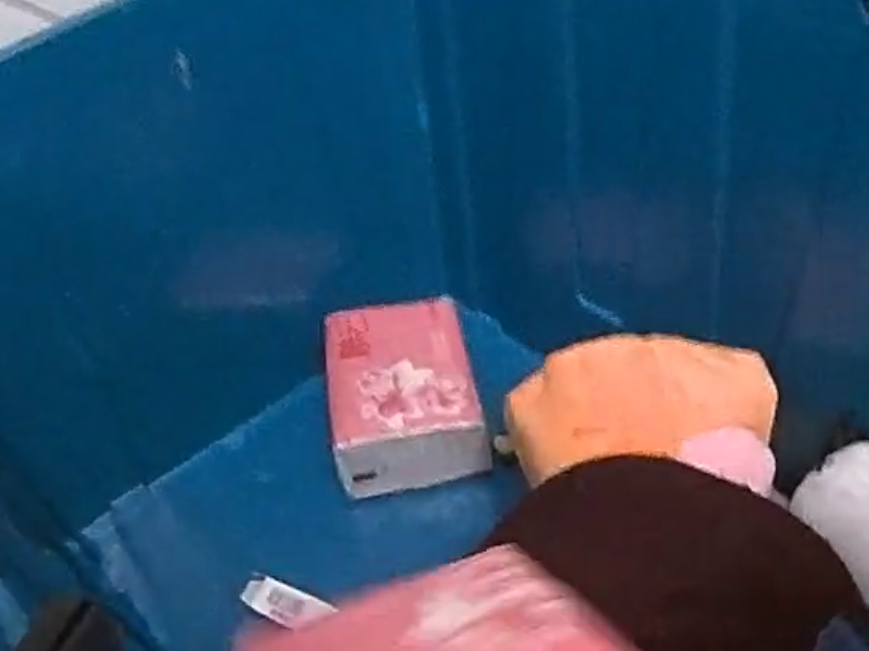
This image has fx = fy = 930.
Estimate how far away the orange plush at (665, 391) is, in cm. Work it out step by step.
True span ≈ 12.9 cm
Opposite edges: (506, 422), (768, 372)
Span in pixels = √((768 − 506)² + (422 − 372)²) = 267 px
Distance from the camera = focal length × true span ÷ span in pixels = 930 × 12.9 ÷ 267 = 44.9 cm
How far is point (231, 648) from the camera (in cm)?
48.0
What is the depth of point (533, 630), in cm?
29.5
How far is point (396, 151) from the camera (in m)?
0.598
